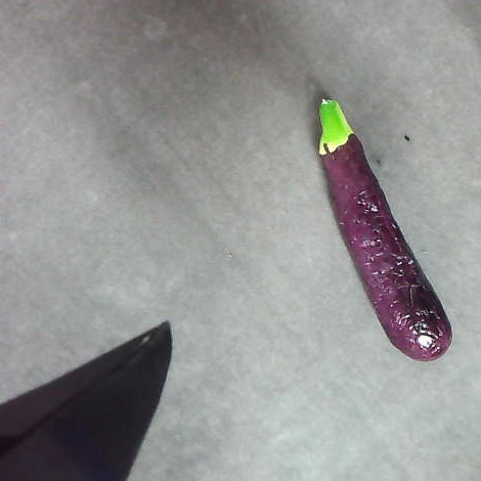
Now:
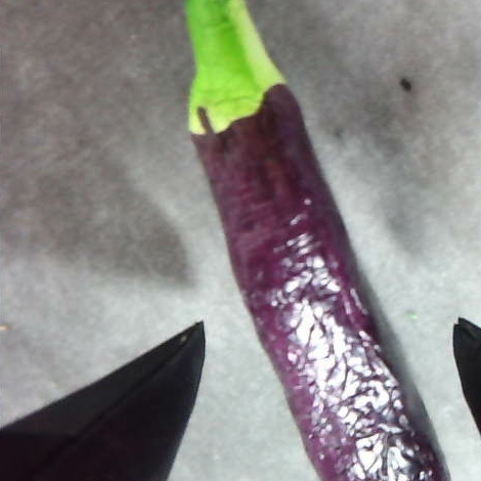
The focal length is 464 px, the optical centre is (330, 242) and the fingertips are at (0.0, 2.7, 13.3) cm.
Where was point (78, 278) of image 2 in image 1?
[264, 230]
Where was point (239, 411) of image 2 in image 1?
[337, 306]
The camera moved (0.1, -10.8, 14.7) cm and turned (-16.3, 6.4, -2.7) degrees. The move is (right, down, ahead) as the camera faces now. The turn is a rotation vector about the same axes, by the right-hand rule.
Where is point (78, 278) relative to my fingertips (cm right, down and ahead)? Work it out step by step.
Match in image 1: (264, 230)
Lens distortion: small
Without the rotation = (264, 230) rotated by (16.3, -6.4, 2.7) degrees = (209, 86)
Parallax in y = 86 - 278 = -192 px
Pixels from centre = 86 - 242 = -156 px
Depth = (focal length * move down - pixels from centre * move ahead) / parallax = (464 * (-10.8) - (-156) * 14.7) / (-192) = (-5011.2 - (-2293.2)) / (-192) = -2718 / (-192) = 14.2 cm
Right of the camera = (x - centre x) * depth / focal length = (78 - 330) * 14.2 / 464 = -7.7 cm
Down from the camera = (y - centre y) * depth / focal length = (278 - 242) * 14.2 / 464 = 1.1 cm
Offset = (right, down, depth) - fingertips = (-7.7, 1.1, 14.2) - (0.0, 2.7, 13.3) = (-7.7, -1.6, 0.9) cm
Between the fingers? no
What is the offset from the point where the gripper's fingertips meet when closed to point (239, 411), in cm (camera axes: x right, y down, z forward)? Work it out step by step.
Match in image 1: (337, 306)
Lens distortion: small
Without the rotation = (337, 306) rotated by (16.3, -6.4, 2.7) degrees = (285, 172)
Parallax in y = 172 - 411 = -239 px
Pixels from centre = 172 - 242 = -70 px
Depth = (focal length * move down - pixels from centre * move ahead) / parallax = (464 * (-10.8) - (-70) * 14.7) / (-239) = (-5011.2 - (-1029)) / (-239) = -3982.2 / (-239) = 16.7 cm
Right of the camera = (x - centre x) * depth / focal length = (239 - 330) * 16.7 / 464 = -3.3 cm
Down from the camera = (y - centre y) * depth / focal length = (411 - 242) * 16.7 / 464 = 6.1 cm
Offset = (right, down, depth) - fingertips = (-3.3, 6.1, 16.7) - (0.0, 2.7, 13.3) = (-3.3, 3.4, 3.4) cm
Between the fingers? no
